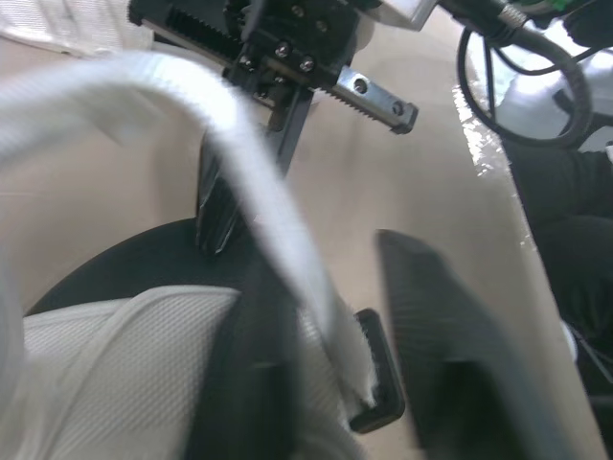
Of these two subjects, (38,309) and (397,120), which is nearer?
(38,309)

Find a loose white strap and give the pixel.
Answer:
(240, 144)

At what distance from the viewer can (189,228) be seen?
5.85 inches

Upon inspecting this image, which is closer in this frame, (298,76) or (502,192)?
(298,76)

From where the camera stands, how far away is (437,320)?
0.07m

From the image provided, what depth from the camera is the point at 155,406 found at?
0.262 feet

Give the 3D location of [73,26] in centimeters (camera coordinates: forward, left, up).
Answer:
(20.6, 13.1, 11.2)

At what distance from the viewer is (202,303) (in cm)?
8.7

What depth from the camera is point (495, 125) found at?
22.0 cm

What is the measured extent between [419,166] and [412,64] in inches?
5.14

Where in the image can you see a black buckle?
(380, 388)

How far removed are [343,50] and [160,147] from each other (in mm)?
116

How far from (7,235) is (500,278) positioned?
0.777ft

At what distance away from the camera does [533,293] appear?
0.657ft

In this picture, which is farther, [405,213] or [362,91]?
[405,213]

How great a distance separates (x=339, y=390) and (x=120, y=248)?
0.10 m

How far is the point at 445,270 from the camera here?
8.1 cm

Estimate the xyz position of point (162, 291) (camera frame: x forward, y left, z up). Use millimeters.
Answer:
(93, 37, -16)

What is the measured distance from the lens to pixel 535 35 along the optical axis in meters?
0.12
